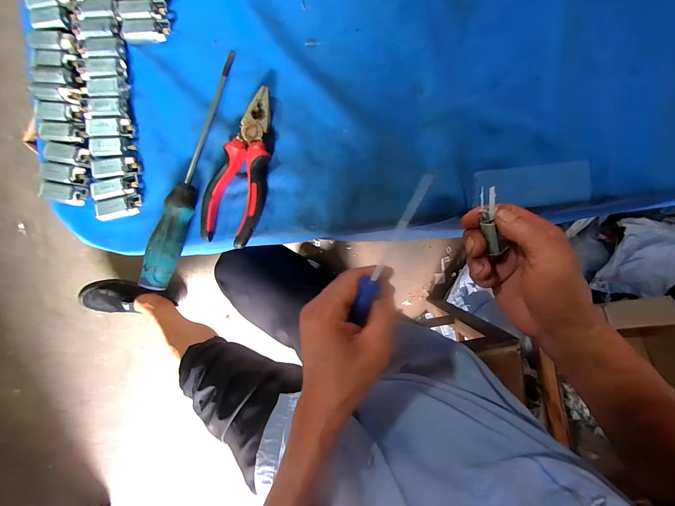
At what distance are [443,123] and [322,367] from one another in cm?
26.1

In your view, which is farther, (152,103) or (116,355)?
(116,355)

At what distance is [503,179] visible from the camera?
30.0cm

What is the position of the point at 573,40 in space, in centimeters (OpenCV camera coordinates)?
(23.7, -21.3, 29.5)

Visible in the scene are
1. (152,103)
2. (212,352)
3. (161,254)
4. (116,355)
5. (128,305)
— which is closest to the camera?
(161,254)

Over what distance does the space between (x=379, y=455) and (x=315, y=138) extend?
0.32m

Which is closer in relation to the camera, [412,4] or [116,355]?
[412,4]

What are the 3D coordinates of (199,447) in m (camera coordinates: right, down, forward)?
(-0.556, 0.786, 1.196)

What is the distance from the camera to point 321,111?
30.4cm

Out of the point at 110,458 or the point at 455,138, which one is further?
the point at 110,458

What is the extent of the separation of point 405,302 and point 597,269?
1.639 ft

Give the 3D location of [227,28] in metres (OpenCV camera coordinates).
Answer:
(-0.115, -0.236, 0.310)

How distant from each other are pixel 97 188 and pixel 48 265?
98.3 cm

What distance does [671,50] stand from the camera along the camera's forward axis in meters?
0.29

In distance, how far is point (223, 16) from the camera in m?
0.31

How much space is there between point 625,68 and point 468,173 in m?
0.18

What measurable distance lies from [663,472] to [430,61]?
0.41 meters

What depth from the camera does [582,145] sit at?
292 millimetres

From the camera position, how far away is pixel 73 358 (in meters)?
0.99

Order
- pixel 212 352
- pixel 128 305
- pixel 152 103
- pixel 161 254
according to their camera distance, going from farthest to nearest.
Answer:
pixel 128 305, pixel 212 352, pixel 152 103, pixel 161 254

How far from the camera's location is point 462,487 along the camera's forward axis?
0.23 meters

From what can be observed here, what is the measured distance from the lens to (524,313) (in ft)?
0.89

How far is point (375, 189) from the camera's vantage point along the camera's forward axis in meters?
0.30
